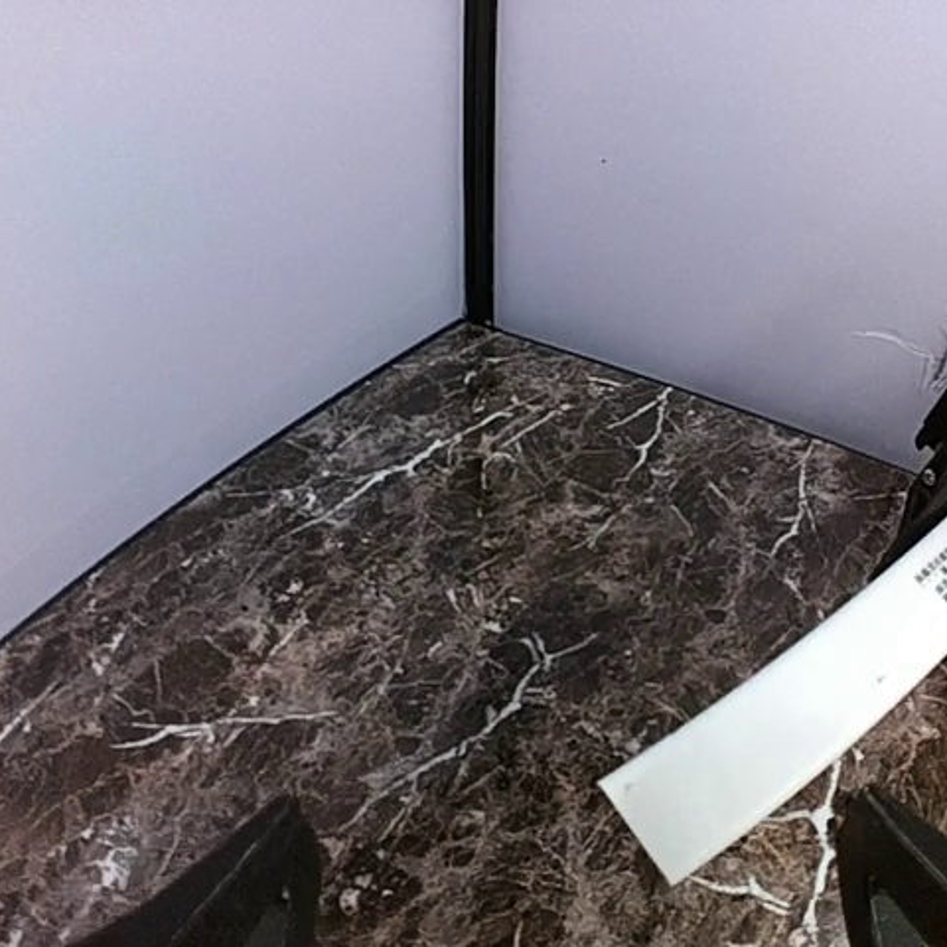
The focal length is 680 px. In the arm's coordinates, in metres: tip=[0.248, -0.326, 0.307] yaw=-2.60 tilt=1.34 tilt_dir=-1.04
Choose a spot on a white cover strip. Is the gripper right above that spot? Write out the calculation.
White cover strip: pixel (736, 760)
Where the gripper would land: below the picture
Offset right in the picture ≈ 0.038 m
Offset up in the picture ≈ 0.032 m
Picture right, in the arm's axes = (cos(yaw), sin(yaw)) = (cos(-2.60), sin(-2.60)) = (-0.857, -0.516)
Picture up, in the arm's axes = (-sin(yaw), cos(yaw)) = (0.516, -0.857)
Move = offset right * picture right + offset up * picture up = 0.038 * (-0.857, -0.516) + 0.032 * (0.516, -0.857) = (-0.016, -0.047) m
Goal = tip + move = (0.248, -0.326) + (-0.016, -0.047) = (0.232, -0.373) m
Length of the move = sqrt((-0.016)^2 + (-0.047)^2) = 0.050 m
Lined up (within 0.02 m)? 0.050 >= 0.02, so no
